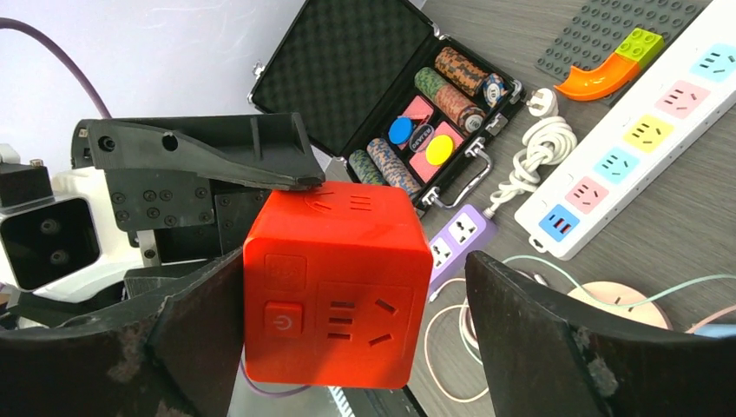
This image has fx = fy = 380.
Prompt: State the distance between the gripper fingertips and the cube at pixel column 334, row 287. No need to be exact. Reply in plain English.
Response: Something like 33 mm.

